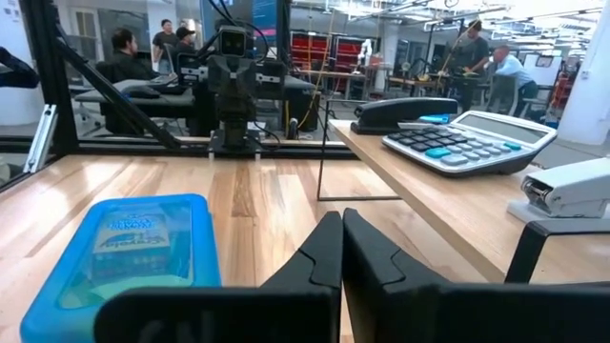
Aiming the end effector at the small crayon box @ <138, 239> requires, in the camera image, a move down.
Depth-wise, along the approach, the small crayon box @ <138, 239> lies in front of the fingers by 0.187 meters.
Aiming the tool tip at the case @ <134, 257> without moving forward requires 0.185 meters left and 0.132 meters down.
In the left-right direction, the small crayon box @ <138, 239> is displaced from the claw by 0.193 meters left.
The along-axis distance from the fingertips to the case @ <134, 257> works out to 0.162 meters.
